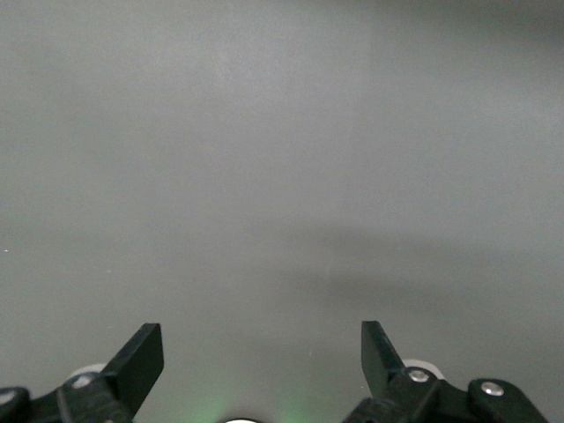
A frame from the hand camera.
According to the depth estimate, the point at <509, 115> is 501 millimetres from the camera.
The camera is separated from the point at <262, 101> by 516 millimetres.
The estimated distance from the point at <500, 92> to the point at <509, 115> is 37 millimetres.
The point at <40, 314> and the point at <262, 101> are 559 millimetres apart.
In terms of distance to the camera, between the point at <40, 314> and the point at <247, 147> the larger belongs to the point at <40, 314>.
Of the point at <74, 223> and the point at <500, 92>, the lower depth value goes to the point at <500, 92>.
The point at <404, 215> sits 545 millimetres from the camera.
